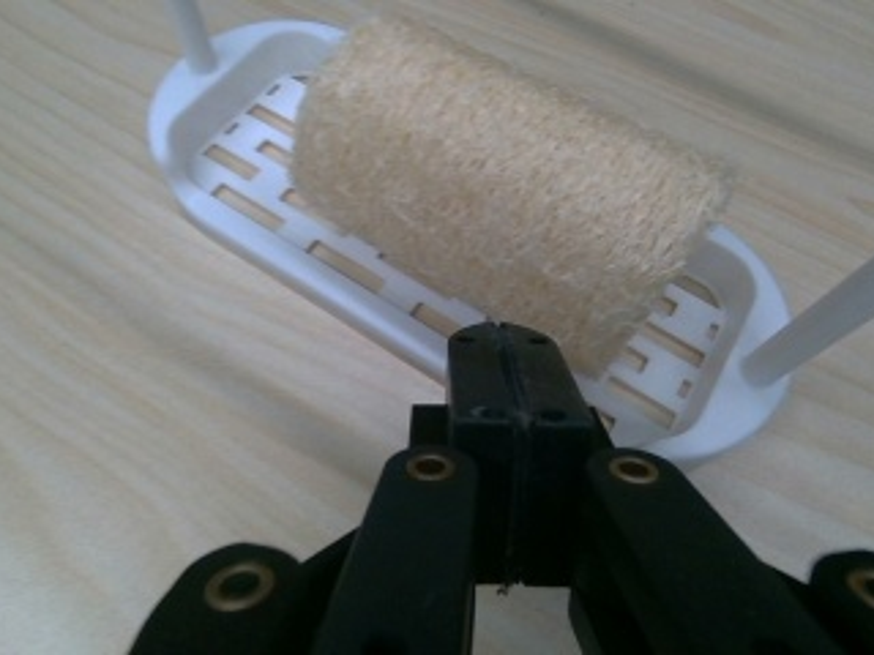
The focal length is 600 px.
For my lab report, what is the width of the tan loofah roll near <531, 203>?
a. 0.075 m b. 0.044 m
b
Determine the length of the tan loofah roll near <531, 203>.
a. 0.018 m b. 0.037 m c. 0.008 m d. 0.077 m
d
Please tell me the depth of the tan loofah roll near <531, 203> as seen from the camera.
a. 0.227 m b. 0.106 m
b
